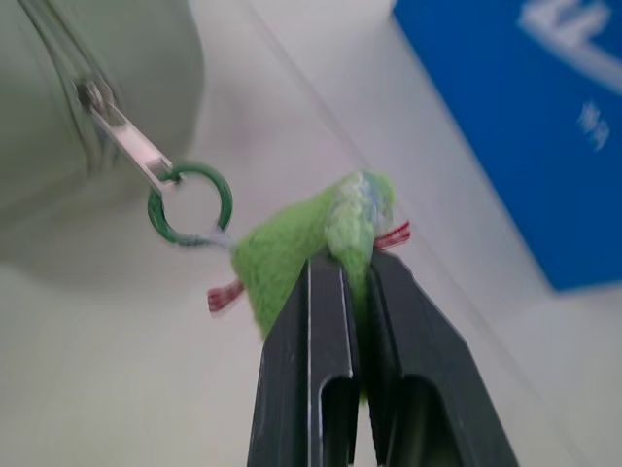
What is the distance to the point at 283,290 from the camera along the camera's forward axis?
0.10 metres

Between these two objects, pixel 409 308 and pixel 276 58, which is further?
pixel 276 58

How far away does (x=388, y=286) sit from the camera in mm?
72

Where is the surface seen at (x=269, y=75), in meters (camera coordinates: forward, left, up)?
(0.288, 0.027, 0.118)

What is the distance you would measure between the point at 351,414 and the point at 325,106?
0.885 ft

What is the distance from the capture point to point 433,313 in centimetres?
6.7

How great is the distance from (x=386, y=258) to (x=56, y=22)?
14.5cm

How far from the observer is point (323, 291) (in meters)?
0.07

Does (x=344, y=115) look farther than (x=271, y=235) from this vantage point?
Yes

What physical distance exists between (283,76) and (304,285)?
25.7 cm

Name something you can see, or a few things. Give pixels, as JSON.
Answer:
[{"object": "green plush keychain", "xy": [302, 253]}]

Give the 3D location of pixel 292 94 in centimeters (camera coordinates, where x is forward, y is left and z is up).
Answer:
(29.0, 1.0, 10.4)

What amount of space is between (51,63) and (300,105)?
0.18 meters

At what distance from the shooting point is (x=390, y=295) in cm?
7.0

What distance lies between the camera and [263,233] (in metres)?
0.11

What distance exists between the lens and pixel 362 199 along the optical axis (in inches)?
3.52

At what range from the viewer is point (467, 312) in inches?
10.65

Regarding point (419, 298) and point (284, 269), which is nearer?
point (419, 298)
